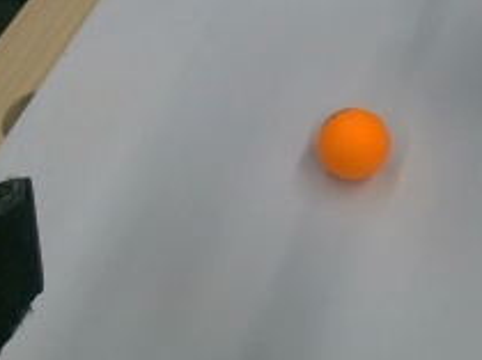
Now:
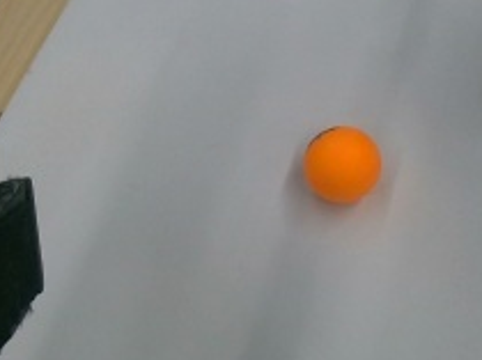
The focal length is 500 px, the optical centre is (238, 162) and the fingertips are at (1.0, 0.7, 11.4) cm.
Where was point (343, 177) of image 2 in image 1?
[354, 156]
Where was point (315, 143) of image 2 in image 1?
[329, 122]
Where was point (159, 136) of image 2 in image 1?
[179, 121]
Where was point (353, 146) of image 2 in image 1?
[365, 127]
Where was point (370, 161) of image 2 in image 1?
[380, 141]
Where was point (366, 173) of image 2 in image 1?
[376, 152]
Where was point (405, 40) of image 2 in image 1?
[417, 36]
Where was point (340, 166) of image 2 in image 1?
[352, 145]
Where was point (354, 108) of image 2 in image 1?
[367, 93]
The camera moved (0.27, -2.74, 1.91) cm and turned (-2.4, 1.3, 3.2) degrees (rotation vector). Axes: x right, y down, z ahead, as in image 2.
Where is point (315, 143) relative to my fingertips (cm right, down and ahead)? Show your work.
Match in image 1: (329, 122)
Lens distortion: small
Without the rotation = (329, 122) rotated by (2.4, -1.3, -3.2) degrees = (315, 96)
Parallax in y = 96 - 143 = -47 px
Pixels from centre = 96 - 162 = -66 px
Depth = (focal length · move down - pixels from centre · move ahead) / parallax = (500 · (-2.74) - (-66) · 1.91) / (-47) = (-1370 - (-126.06)) / (-47) = -1243.94 / (-47) = 26.5 cm
Right of the camera = (x - centre x) · depth / focal length = (315 - 238) · 26.5 / 500 = 4.1 cm
Down from the camera = (y - centre y) · depth / focal length = (143 - 162) · 26.5 / 500 = -1.0 cm
From the fingertips = (right, down, depth) - fingertips = (4.1, -1.0, 26.5) - (1.0, 0.7, 11.4) = (3.1, -1.7, 15.1) cm
Between the fingers? no
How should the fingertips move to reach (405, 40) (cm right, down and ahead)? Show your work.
Match in image 1: (417, 36)
Lens distortion: small
Without the rotation = (417, 36) rotated by (2.4, -1.3, -3.2) degrees = (398, 5)
Parallax in y = 5 - 40 = -35 px
Pixels from centre = 5 - 162 = -157 px
Depth = (focal length · move down - pixels from centre · move ahead) / parallax = (500 · (-2.74) - (-157) · 1.91) / (-35) = (-1370 - (-299.87)) / (-35) = -1070.13 / (-35) = 30.6 cm
Right of the camera = (x - centre x) · depth / focal length = (405 - 238) · 30.6 / 500 = 10.2 cm
Down from the camera = (y - centre y) · depth / focal length = (40 - 162) · 30.6 / 500 = -7.5 cm
From the fingertips = (right, down, depth) - fingertips = (10.2, -7.5, 30.6) - (1.0, 0.7, 11.4) = (9.2, -8.2, 19.2) cm
Between the fingers? no
